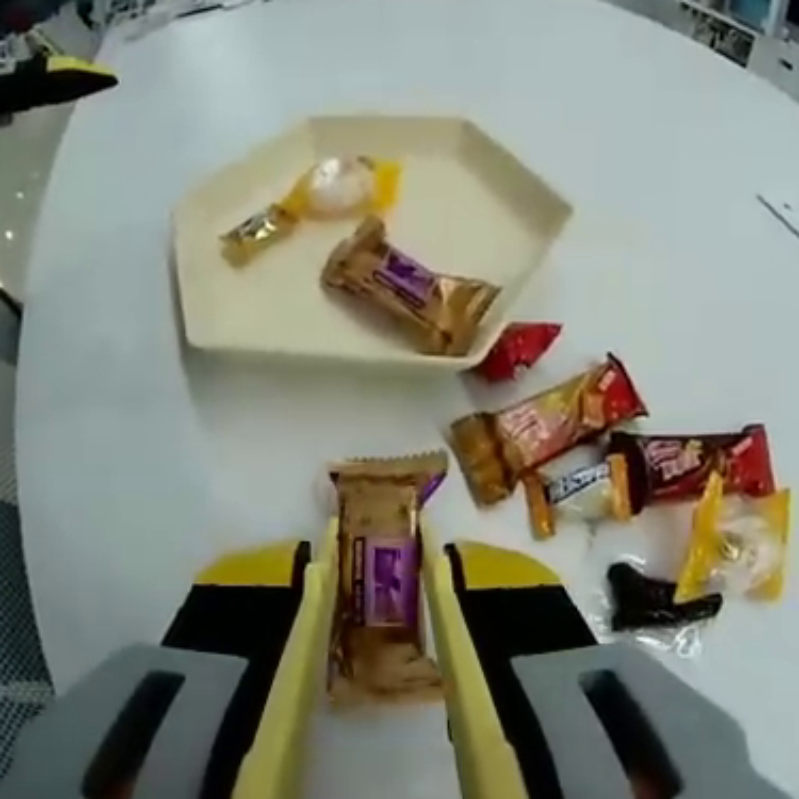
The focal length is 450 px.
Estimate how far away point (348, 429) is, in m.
0.19
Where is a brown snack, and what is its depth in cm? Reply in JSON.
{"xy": [378, 661], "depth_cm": 10.7}
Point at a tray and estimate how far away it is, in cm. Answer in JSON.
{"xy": [471, 214], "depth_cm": 25.2}
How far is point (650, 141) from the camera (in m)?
0.33
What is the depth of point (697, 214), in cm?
26.3
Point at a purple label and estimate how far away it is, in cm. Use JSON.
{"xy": [401, 273], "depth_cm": 19.6}
